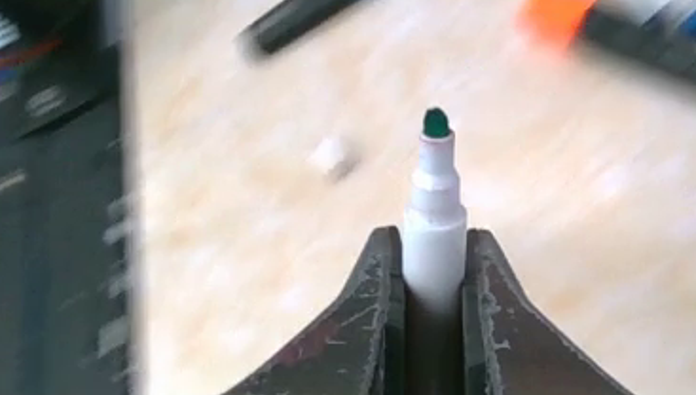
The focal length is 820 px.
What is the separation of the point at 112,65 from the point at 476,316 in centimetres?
48.0

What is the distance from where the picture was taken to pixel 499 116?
382 millimetres

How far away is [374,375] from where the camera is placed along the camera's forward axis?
88 mm

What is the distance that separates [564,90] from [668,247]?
0.094m

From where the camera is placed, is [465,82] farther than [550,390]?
Yes

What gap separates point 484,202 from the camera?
0.367m

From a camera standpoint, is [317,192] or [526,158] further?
[317,192]

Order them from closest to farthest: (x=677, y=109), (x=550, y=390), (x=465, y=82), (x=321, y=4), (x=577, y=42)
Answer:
1. (x=550, y=390)
2. (x=677, y=109)
3. (x=577, y=42)
4. (x=465, y=82)
5. (x=321, y=4)

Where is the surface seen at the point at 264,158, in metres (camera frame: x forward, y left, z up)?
(0.446, 0.043, 0.021)

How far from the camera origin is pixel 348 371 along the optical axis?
8.7 centimetres

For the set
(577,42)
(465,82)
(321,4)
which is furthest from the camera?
(321,4)

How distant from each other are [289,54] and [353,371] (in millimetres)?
399

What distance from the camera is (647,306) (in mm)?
310

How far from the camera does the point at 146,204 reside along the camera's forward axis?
0.474 meters

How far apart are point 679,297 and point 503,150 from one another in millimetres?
107

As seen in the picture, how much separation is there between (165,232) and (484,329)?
1.239 ft

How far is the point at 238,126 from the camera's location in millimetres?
467

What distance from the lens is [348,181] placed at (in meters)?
0.411

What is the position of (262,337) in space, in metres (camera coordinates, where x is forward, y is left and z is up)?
(0.396, 0.038, -0.064)

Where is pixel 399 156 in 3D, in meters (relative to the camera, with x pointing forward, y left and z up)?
(0.402, -0.026, 0.020)

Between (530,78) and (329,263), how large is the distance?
5.09 inches

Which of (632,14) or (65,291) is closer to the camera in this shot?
(632,14)

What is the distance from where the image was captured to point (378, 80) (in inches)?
16.94
